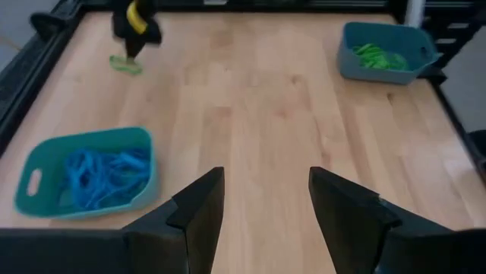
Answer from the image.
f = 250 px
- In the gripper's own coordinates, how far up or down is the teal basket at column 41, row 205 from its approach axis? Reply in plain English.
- The up/down move of the end effector in its own frame that lines it up with the teal basket at column 41, row 205 is 12.2 centimeters down.
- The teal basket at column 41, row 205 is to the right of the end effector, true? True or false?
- False.
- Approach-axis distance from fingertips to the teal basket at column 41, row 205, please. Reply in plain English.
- Moving straight along its axis, the tool tip reaches the level of the teal basket at column 41, row 205 after 15.5 centimeters.
